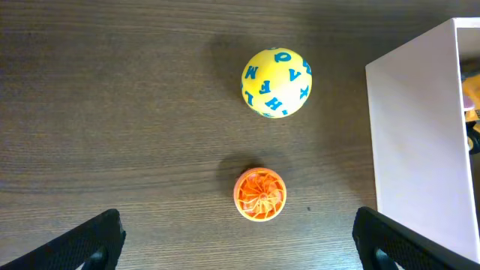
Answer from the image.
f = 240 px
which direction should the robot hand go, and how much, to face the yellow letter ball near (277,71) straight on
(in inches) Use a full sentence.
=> To face the yellow letter ball near (277,71) head-on, the hand should translate 1.2 inches right and 1.2 inches up.
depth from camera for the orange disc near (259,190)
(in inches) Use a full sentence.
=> The depth at the orange disc near (259,190) is 9.2 inches.
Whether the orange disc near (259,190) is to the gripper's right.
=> Yep.
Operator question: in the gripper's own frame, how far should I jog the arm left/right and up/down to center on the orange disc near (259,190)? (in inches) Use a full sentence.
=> In the gripper's frame, pointing the fingers straight at the orange disc near (259,190) calls for a shift of 0.7 inches right and 3.0 inches down.
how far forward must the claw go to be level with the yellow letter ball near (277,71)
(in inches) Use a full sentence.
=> Ignoring sideways offset, the yellow letter ball near (277,71) is ahead of the fingertips along the approach axis by 5.4 inches.
